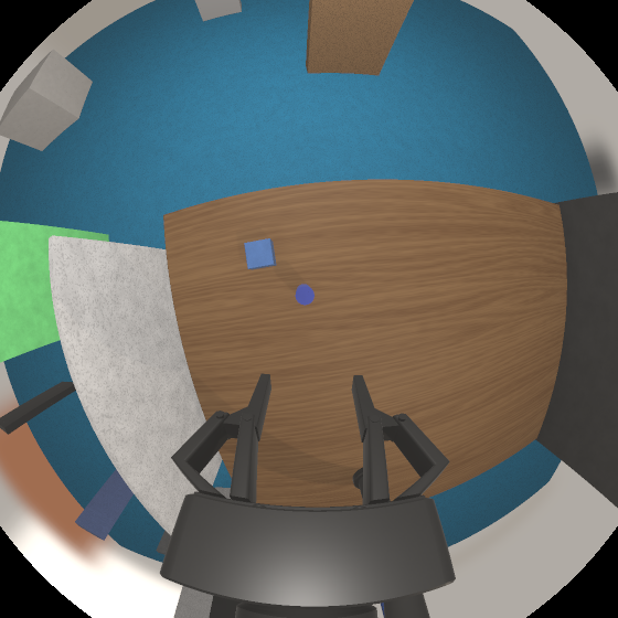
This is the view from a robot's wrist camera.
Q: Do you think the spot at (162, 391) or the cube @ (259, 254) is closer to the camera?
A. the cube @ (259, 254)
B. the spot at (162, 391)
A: A
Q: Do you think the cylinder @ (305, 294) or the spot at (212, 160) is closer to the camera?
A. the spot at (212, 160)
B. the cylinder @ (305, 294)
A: B
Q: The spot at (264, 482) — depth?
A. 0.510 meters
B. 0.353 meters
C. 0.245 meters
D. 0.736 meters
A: A
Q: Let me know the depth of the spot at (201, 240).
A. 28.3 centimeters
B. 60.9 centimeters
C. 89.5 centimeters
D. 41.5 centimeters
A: D
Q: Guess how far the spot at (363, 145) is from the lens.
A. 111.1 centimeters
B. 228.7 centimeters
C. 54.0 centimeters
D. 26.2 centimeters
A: A
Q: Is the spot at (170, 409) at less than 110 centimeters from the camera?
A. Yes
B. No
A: A
